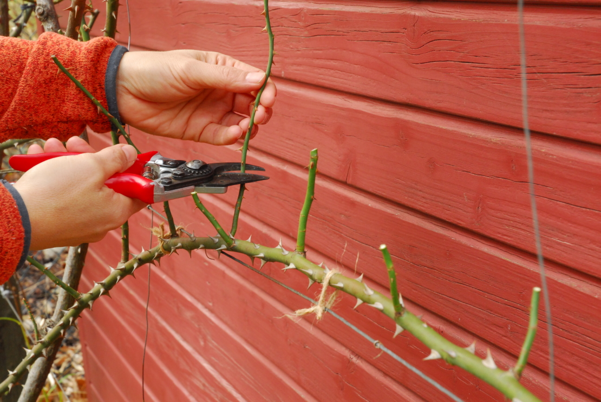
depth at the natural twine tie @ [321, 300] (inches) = 16.0
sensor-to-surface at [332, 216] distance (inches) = 23.8
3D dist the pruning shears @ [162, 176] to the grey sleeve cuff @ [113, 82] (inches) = 4.8
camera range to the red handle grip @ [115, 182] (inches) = 19.8
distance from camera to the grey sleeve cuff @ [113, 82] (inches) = 22.4
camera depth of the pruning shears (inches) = 19.9
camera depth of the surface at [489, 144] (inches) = 18.3
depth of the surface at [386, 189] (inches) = 21.3
